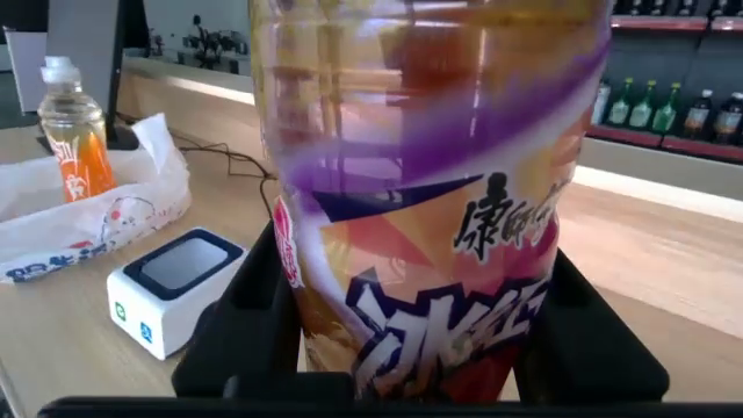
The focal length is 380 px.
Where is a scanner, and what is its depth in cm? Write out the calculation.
Location: (181, 288)
Endpoints: (129, 333), (209, 231)
Span in pixels = sqrt((209 - 129)^2 + (333 - 231)^2) = 130 px
True span: about 12.1 cm
Depth = focal length * true span / span in pixels = 380 * 12.1 / 130 = 35.4 cm
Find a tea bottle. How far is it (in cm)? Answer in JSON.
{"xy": [428, 199], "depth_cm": 6.0}
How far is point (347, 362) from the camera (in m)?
0.08
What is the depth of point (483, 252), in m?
0.07
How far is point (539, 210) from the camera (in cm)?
6.6
